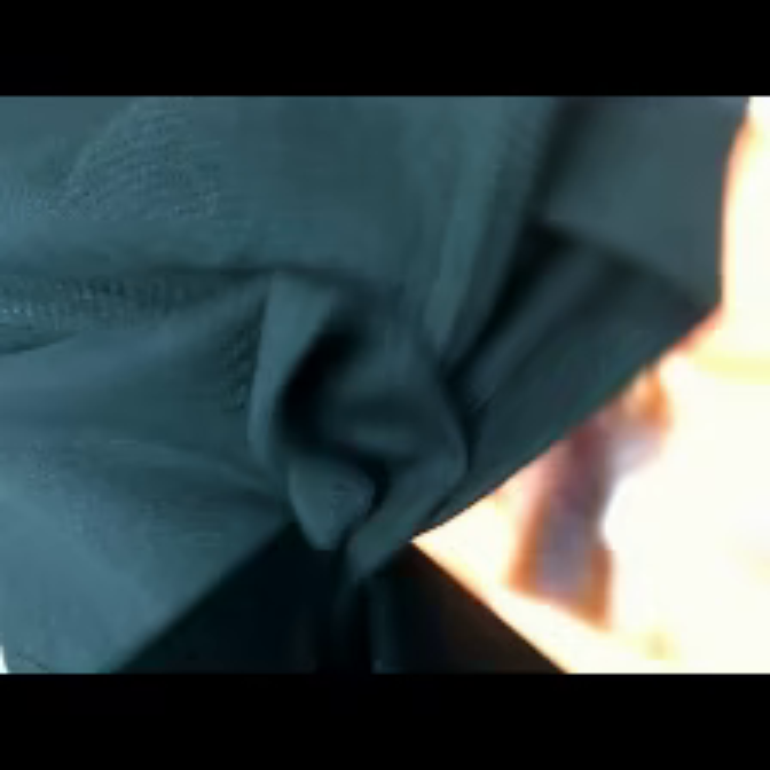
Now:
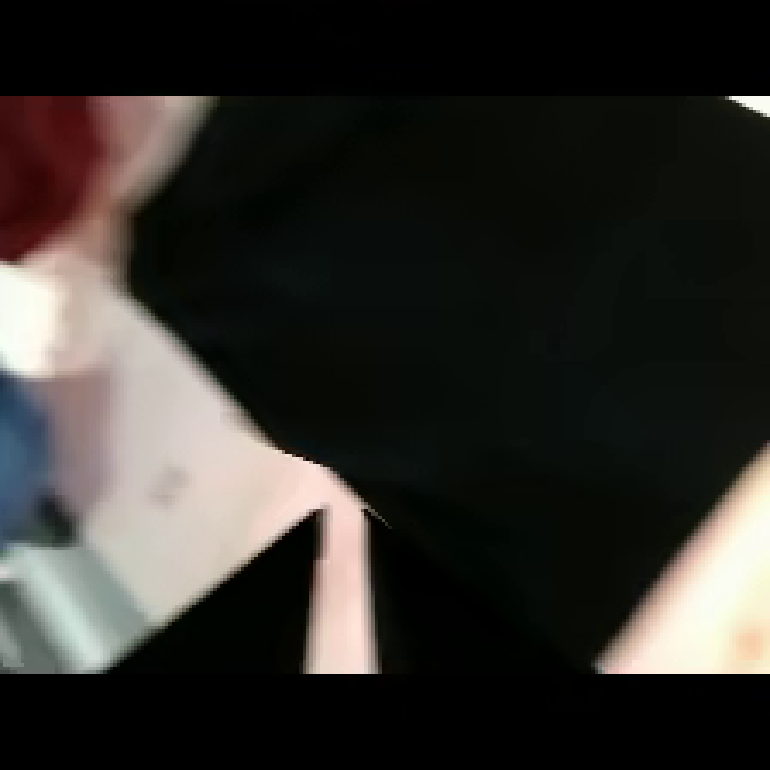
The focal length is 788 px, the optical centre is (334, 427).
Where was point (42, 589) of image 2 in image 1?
out of view
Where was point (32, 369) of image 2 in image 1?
out of view
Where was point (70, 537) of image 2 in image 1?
out of view
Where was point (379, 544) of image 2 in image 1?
on the gripper
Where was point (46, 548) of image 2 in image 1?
out of view
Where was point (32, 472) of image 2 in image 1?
out of view
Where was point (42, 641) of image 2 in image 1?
out of view
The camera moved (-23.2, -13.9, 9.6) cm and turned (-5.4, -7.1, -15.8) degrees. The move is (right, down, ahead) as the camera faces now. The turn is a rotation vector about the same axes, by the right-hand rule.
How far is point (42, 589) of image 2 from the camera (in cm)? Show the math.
Match in image 1: out of view, so can't triangulate
Depth by eye: about 72.8 cm
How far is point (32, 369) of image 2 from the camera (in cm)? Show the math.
Match in image 1: out of view, so can't triangulate
Depth by eye: about 65.3 cm
